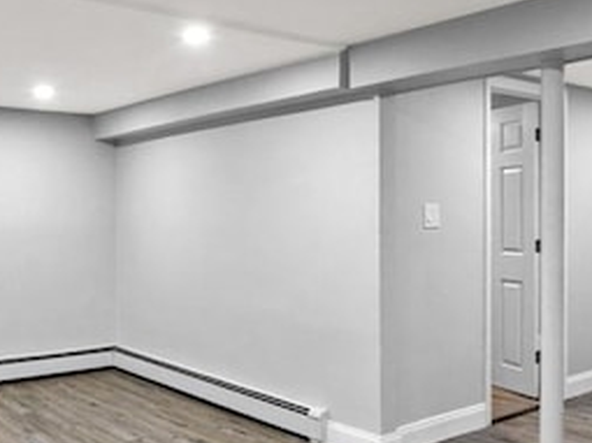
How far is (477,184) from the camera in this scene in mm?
4525

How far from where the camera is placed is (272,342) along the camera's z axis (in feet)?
15.4

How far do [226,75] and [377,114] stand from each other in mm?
1088

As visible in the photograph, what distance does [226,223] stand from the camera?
5.13m

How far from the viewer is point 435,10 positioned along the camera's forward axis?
126 inches

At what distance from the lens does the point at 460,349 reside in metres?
4.41

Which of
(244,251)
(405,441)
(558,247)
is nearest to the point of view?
(558,247)

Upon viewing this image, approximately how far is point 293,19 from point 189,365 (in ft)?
9.88

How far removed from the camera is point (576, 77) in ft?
16.6

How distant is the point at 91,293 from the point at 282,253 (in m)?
2.42

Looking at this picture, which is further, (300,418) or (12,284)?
(12,284)

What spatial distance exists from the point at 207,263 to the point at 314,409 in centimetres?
149

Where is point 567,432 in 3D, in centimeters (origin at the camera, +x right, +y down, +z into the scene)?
(163, 127, 445)

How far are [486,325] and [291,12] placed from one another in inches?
92.9

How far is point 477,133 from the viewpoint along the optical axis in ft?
14.9

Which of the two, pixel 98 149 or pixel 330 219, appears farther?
pixel 98 149

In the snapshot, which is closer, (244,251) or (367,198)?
(367,198)

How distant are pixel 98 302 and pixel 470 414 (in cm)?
339

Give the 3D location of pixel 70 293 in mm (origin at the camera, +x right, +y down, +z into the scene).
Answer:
(-1886, 604, 6230)

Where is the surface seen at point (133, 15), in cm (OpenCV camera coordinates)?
(-70, -89, 322)

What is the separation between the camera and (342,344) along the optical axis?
4.18 m

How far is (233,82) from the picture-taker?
4.66 metres

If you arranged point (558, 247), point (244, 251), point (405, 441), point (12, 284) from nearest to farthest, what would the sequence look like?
1. point (558, 247)
2. point (405, 441)
3. point (244, 251)
4. point (12, 284)
